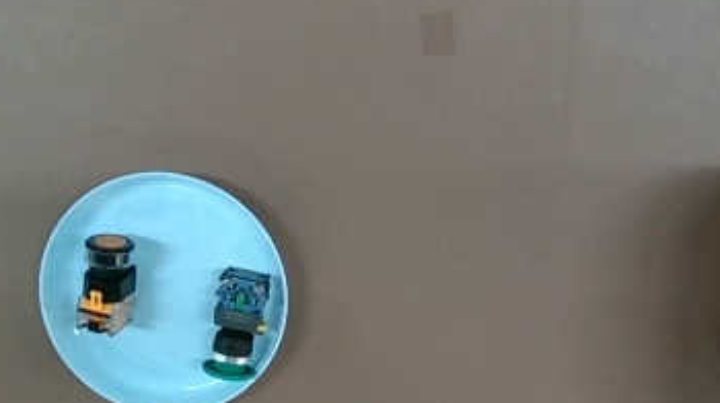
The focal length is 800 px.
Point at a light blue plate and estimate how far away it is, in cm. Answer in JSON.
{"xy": [190, 229], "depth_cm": 59.1}
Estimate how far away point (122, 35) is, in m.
0.570
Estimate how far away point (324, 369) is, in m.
0.609
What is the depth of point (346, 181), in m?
0.583
